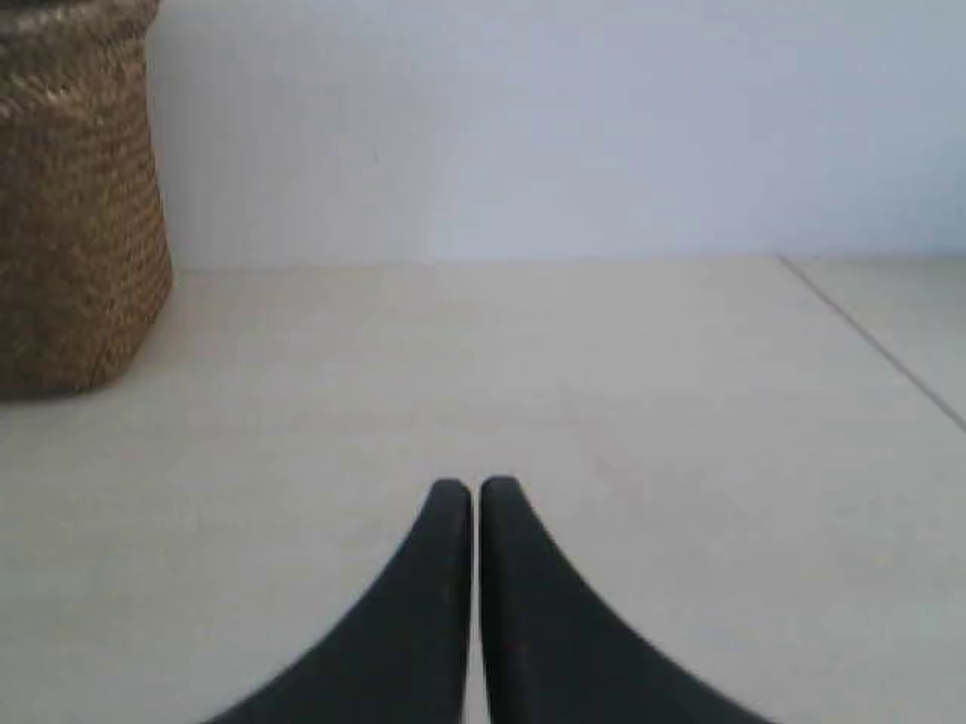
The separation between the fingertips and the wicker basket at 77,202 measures four hundred thirty-two millimetres.
